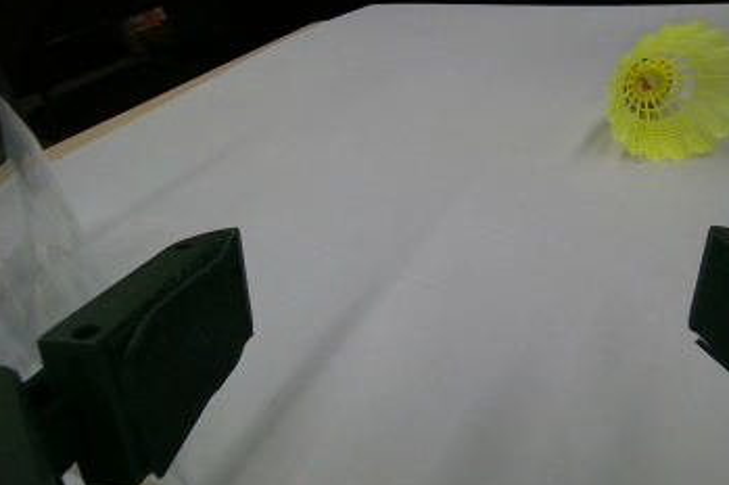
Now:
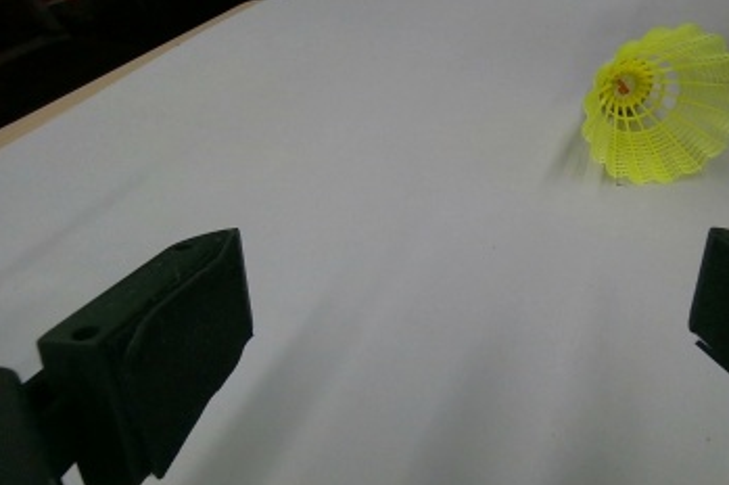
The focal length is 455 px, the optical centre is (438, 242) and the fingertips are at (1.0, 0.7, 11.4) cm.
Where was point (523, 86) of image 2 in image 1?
[556, 86]
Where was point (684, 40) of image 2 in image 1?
[695, 36]
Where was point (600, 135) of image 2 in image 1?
[622, 120]
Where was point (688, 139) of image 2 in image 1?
[700, 124]
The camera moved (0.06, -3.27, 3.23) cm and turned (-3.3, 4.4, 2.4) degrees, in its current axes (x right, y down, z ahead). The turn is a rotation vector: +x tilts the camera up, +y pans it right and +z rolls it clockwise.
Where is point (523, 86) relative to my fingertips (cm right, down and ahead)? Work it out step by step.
In image 1: (556, 86)
Lens distortion: small
Corrected for the turn = (556, 86) rotated by (3.3, -4.4, -2.4) degrees = (514, 55)
Parallax in y = 55 - 86 = -31 px
Pixels from centre = 55 - 242 = -187 px
Depth = (focal length * move down - pixels from centre * move ahead) / parallax = (455 * (-3.27) - (-187) * 3.23) / (-31) = (-1487.85 - (-604.01)) / (-31) = -883.84 / (-31) = 28.5 cm
Right of the camera = (x - centre x) * depth / focal length = (523 - 438) * 28.5 / 455 = 5.3 cm
Down from the camera = (y - centre y) * depth / focal length = (86 - 242) * 28.5 / 455 = -9.8 cm
From the fingertips = (right, down, depth) - fingertips = (5.3, -9.8, 28.5) - (1.0, 0.7, 11.4) = (4.3, -10.5, 17.1) cm
Would the fingertips close on that exact spot? no
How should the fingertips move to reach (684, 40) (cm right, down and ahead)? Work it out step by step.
In image 1: (695, 36)
Lens distortion: small
Corrected for the turn = (695, 36) rotated by (3.3, -4.4, -2.4) degrees = (648, 2)
Parallax in y = 2 - 40 = -38 px
Pixels from centre = 2 - 242 = -240 px
Depth = (focal length * move down - pixels from centre * move ahead) / parallax = (455 * (-3.27) - (-240) * 3.23) / (-38) = (-1487.85 - (-775.2)) / (-38) = -712.65 / (-38) = 18.8 cm
Right of the camera = (x - centre x) * depth / focal length = (684 - 438) * 18.8 / 455 = 10.2 cm
Down from the camera = (y - centre y) * depth / focal length = (40 - 242) * 18.8 / 455 = -8.3 cm
From the fingertips = (right, down, depth) - fingertips = (10.2, -8.3, 18.8) - (1.0, 0.7, 11.4) = (9.2, -9.0, 7.4) cm
Would the fingertips close on that exact spot? no
